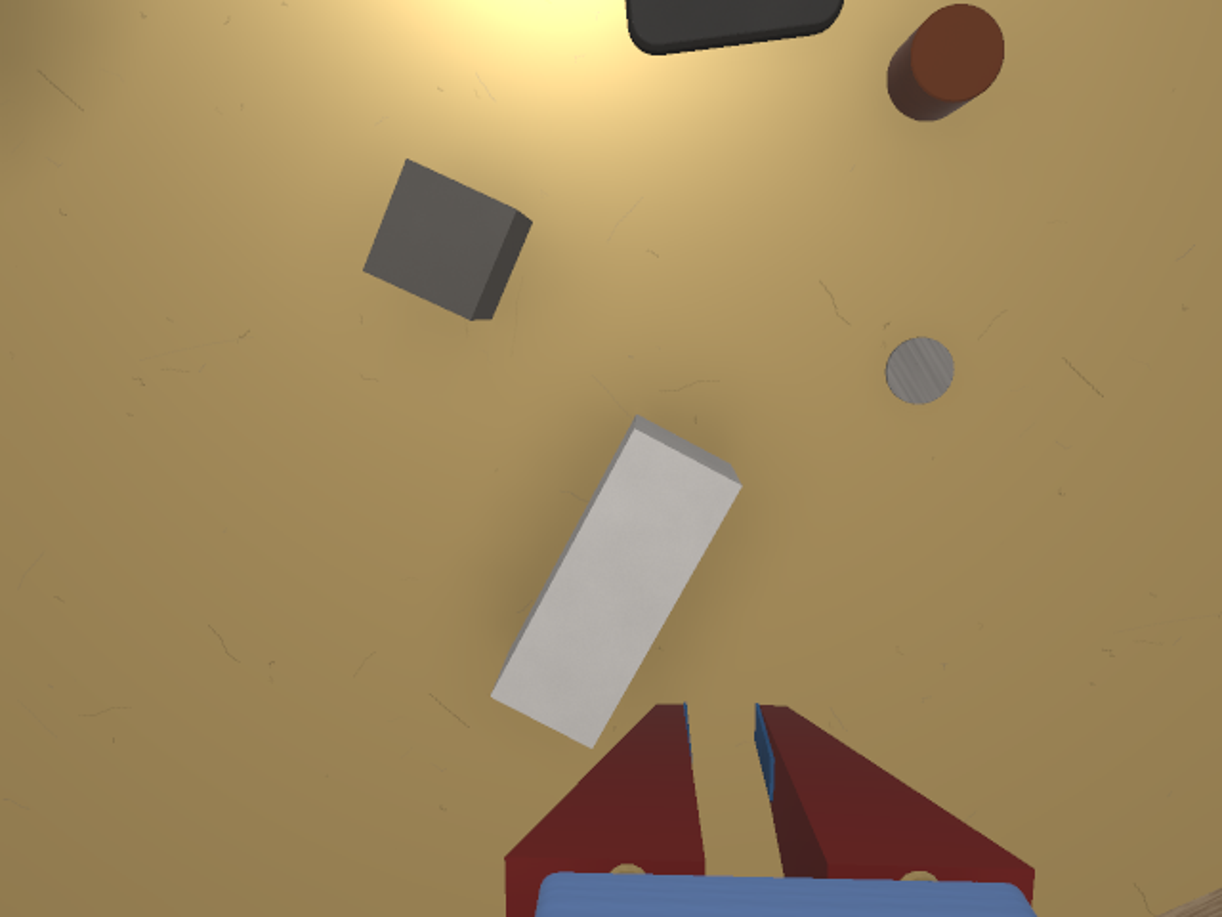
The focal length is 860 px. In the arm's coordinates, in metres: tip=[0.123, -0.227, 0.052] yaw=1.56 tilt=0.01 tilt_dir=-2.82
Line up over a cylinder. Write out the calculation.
Cylinder: pixel (946, 62)
Where the gripper would land: (693, 563)
Gap right in the picture ≈ 0.075 m
Gap up in the picture ≈ 0.155 m
Picture right, in the arm's axes = (cos(yaw), sin(yaw)) = (cos(1.56), sin(1.56)) = (0.011, 1.000)
Picture up, in the arm's axes = (-sin(yaw), cos(yaw)) = (-1.000, 0.011)
Move = gap right × picture right + gap up × picture up = 0.075 × (0.011, 1.000) + 0.155 × (-1.000, 0.011) = (-0.154, 0.077) m
Target = tip + move = (0.123, -0.227) + (-0.154, 0.077) = (-0.031, -0.150) m
Length of the move = √((-0.154)² + 0.077²) = 0.172 m
Lined up before the move (within 0.02 m)? 0.172 ≥ 0.02, so no
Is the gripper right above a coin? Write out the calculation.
Coin: pixel (919, 371)
Where the gripper would land: (693, 563)
Gap right in the picture ≈ 0.080 m
Gap up in the picture ≈ 0.059 m
Picture right, in the arm's axes = (cos(yaw), sin(yaw)) = (cos(1.56), sin(1.56)) = (0.011, 1.000)
Picture up, in the arm's axes = (-sin(yaw), cos(yaw)) = (-1.000, 0.011)
Move = gap right × picture right + gap up × picture up = 0.080 × (0.011, 1.000) + 0.059 × (-1.000, 0.011) = (-0.058, 0.081) m
Target = tip + move = (0.123, -0.227) + (-0.058, 0.081) = (0.065, -0.146) m
Length of the move = √((-0.058)² + 0.081²) = 0.100 m
Lined up (within 0.02 m)? 0.100 ≥ 0.02, so no
